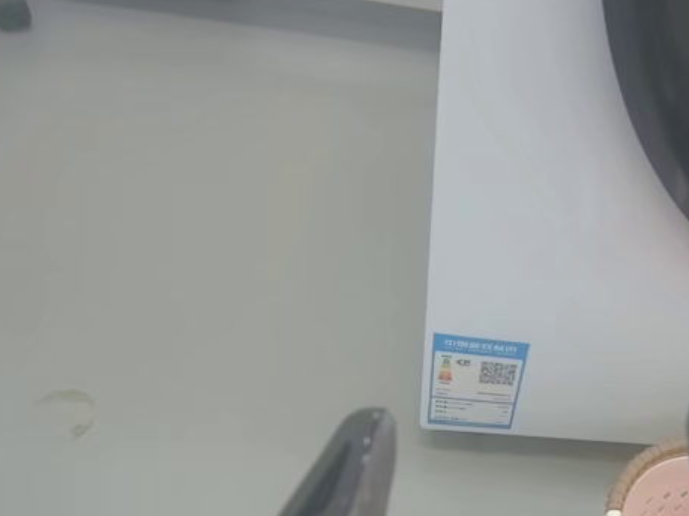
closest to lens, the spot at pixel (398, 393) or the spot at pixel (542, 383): spot at pixel (542, 383)
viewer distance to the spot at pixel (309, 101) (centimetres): 101.1
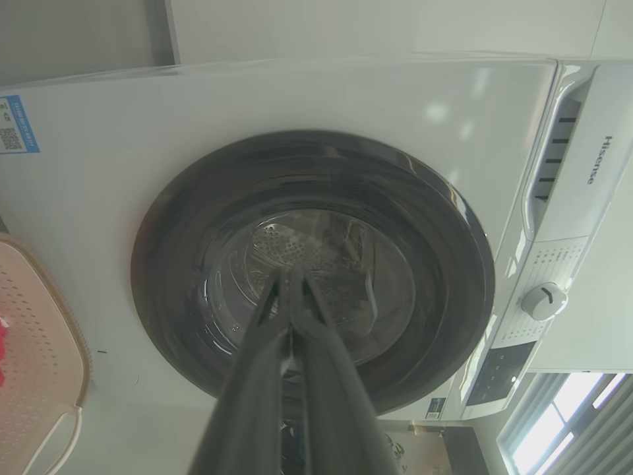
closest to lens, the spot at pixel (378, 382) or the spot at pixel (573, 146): spot at pixel (573, 146)
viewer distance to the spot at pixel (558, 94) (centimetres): 33.4
